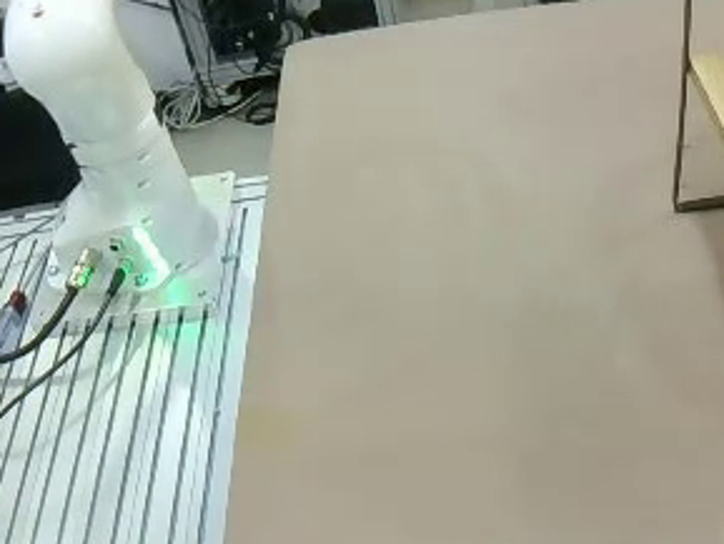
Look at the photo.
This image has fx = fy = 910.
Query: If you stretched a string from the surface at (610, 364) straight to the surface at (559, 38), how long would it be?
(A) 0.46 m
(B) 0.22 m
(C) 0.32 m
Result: (A) 0.46 m
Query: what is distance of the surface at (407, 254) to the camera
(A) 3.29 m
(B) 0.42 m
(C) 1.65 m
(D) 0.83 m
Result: (D) 0.83 m
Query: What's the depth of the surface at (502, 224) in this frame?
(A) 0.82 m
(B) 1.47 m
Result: (A) 0.82 m
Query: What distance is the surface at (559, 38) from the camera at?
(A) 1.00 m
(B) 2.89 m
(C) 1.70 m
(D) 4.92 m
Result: (A) 1.00 m
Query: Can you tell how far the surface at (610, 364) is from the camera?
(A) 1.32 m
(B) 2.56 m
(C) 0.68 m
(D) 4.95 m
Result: (C) 0.68 m
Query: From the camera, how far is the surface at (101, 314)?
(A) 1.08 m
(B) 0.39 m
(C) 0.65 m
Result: (A) 1.08 m
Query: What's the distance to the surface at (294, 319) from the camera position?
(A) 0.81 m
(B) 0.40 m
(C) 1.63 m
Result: (A) 0.81 m
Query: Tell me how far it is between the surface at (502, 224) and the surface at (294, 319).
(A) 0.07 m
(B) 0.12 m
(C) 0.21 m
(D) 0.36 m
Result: (C) 0.21 m
